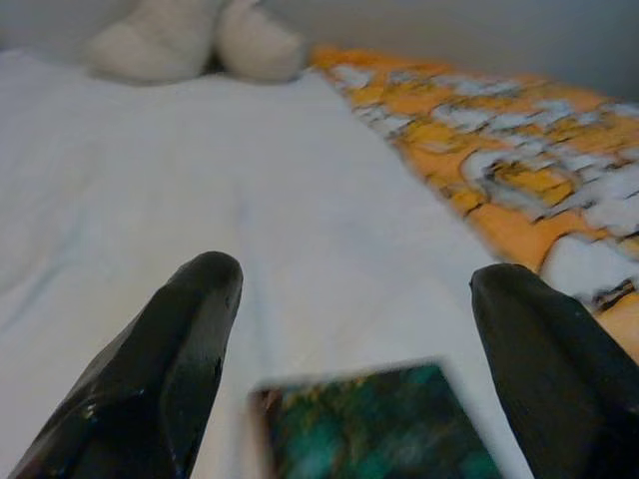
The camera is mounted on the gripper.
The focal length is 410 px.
Roughly how far is the spot at (171,59) from the spot at (283,82) in the actual scene? No need to be exact. Reply in plain English. Answer: distance from the spot at (171,59) to the spot at (283,82) is roughly 10 inches
At what distance from the camera does the spot at (171,59) appear? No need to be exact. Reply in plain English. Answer: By my estimate, the spot at (171,59) is 34 inches from the camera.
Give the depth of the spot at (283,82) relative to the camera. No need to be exact. Reply in plain English. Answer: The scene depth at the spot at (283,82) is 36 inches.
